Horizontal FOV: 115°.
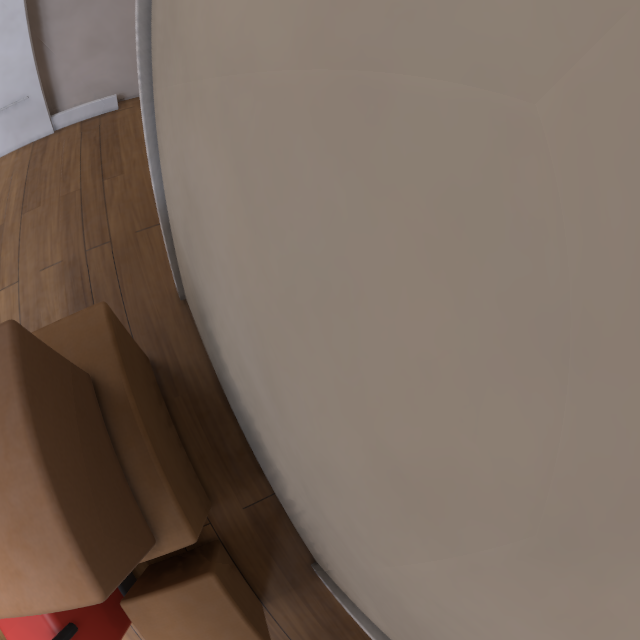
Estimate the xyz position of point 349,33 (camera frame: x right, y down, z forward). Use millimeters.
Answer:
(8, -77, 61)

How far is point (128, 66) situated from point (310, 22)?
98.86 inches

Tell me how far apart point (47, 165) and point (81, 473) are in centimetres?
198.6

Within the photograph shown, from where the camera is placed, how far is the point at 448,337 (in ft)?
0.255

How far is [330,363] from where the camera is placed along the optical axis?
0.496 feet

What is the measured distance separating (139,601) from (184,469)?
1.377 ft

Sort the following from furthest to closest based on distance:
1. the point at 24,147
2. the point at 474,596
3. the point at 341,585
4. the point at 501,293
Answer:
the point at 24,147
the point at 341,585
the point at 474,596
the point at 501,293

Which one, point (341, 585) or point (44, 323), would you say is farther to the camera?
point (44, 323)

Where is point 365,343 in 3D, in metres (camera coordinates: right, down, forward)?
(0.017, 0.009, 0.116)

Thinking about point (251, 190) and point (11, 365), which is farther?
point (11, 365)

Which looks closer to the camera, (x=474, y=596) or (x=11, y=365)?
(x=474, y=596)

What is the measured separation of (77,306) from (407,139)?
1.435 meters

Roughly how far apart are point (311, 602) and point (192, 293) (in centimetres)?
115.2

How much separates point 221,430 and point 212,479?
18.2 cm

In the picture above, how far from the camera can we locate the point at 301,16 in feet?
0.232

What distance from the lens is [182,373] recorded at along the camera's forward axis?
3.586 ft

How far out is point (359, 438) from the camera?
153 mm

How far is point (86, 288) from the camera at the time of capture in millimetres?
1102

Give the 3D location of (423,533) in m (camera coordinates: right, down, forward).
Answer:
(0.051, 0.105, 0.127)

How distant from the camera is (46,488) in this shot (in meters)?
0.241

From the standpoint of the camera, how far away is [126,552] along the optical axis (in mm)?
334

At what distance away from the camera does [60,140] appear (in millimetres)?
1370

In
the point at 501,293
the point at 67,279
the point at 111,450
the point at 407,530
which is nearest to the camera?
the point at 501,293
